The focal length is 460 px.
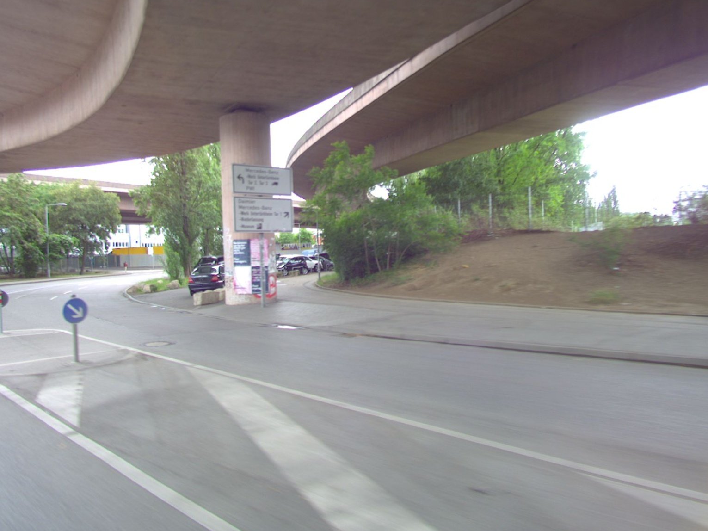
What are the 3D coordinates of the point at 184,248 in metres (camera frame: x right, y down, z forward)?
(-13.79, -1.32, 36.43)

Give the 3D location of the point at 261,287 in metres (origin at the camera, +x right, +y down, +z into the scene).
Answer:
(-3.45, 0.80, 16.84)

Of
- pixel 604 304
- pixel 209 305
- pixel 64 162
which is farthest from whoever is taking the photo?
pixel 64 162

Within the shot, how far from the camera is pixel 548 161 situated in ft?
145

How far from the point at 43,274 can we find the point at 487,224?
5391 cm

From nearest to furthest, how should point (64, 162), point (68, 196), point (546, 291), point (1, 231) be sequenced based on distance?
point (546, 291)
point (64, 162)
point (1, 231)
point (68, 196)

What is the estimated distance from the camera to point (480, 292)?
617 inches

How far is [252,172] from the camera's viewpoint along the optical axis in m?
15.4

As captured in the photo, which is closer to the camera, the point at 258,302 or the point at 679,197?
the point at 258,302

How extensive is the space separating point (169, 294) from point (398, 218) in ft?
43.7

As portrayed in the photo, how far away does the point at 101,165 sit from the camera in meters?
30.4

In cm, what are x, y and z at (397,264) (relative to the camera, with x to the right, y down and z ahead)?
(215, -2, 2332)

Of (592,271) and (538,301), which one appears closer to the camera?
(538,301)

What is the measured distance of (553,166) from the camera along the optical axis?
134ft

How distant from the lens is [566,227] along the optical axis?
22.1m

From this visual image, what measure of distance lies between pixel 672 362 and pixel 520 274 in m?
9.51

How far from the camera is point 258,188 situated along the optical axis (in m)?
15.6

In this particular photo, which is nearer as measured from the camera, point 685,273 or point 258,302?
point 685,273

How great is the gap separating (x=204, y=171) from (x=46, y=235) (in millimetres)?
26198

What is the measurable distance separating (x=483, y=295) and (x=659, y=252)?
5.71 metres

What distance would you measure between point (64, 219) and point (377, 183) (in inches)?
2076

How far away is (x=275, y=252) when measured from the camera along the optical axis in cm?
1771

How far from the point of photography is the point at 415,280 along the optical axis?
63.4 ft
